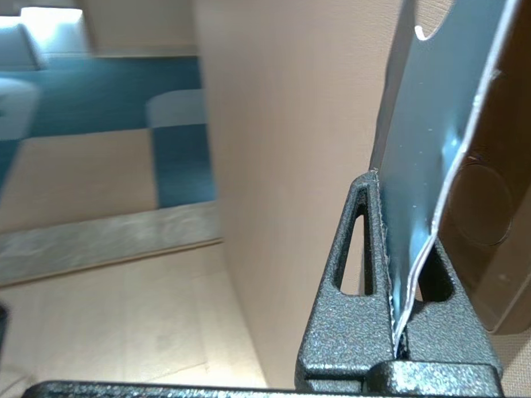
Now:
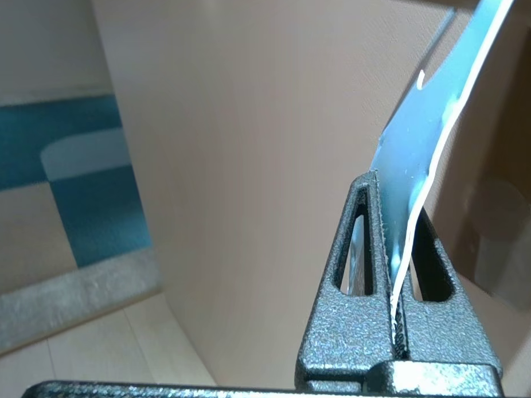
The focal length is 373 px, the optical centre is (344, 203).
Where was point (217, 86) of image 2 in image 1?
[264, 44]
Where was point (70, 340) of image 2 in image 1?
[140, 269]
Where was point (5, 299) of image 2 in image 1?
[98, 223]
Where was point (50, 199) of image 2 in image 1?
[147, 144]
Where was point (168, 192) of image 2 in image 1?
[228, 149]
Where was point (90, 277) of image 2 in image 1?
[165, 218]
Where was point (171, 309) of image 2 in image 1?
[226, 260]
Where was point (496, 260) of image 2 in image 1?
[474, 264]
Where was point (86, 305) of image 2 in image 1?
[157, 242]
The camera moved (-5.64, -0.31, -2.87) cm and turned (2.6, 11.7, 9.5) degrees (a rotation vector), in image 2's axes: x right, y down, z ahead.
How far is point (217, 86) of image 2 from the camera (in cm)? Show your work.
Match in image 1: (264, 44)
Lens distortion: small
With the camera's turn undone = (264, 44) rotated by (-2.6, -11.7, -9.5) degrees = (156, 75)
Parallax in x = 156 - 217 = -61 px
Pixels from centre = 156 - 344 = -188 px
Depth = (focal length * move right - pixels from centre * move ahead) / parallax = (373 * (-5.64) - (-188) * (-2.87)) / (-61) = (-2103.72 - 539.56) / (-61) = -2643.28 / (-61) = 43.3 cm
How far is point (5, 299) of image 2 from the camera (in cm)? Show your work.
Match in image 1: (98, 223)
Lens distortion: small
With the camera's turn undone = (98, 223) rotated by (-2.6, -11.7, -9.5) degrees = (-22, 300)
Parallax in x = -22 - 5 = -27 px
Pixels from centre = -22 - 344 = -366 px
Depth = (focal length * move right - pixels from centre * move ahead) / parallax = (373 * (-5.64) - (-366) * (-2.87)) / (-27) = (-2103.72 - 1050.42) / (-27) = -3154.14 / (-27) = 116.8 cm
